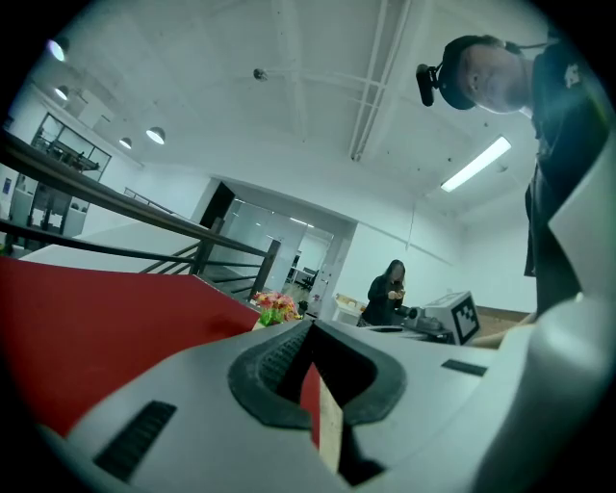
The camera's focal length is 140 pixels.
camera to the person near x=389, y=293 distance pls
159.8 cm.
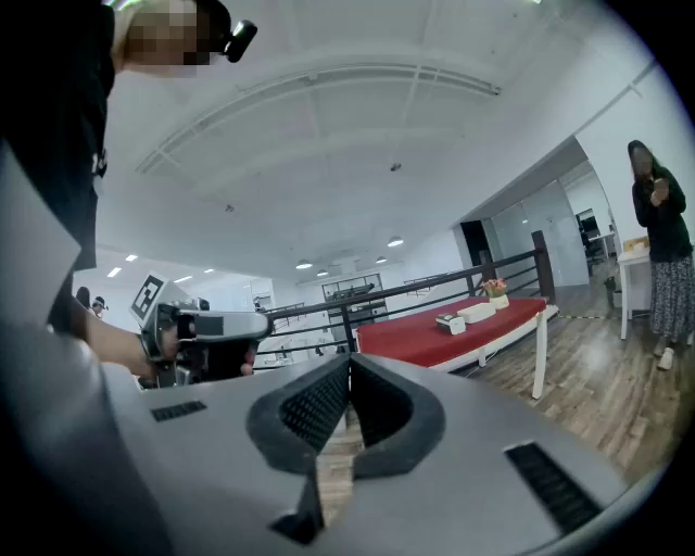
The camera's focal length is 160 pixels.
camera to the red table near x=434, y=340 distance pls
74.7 cm.
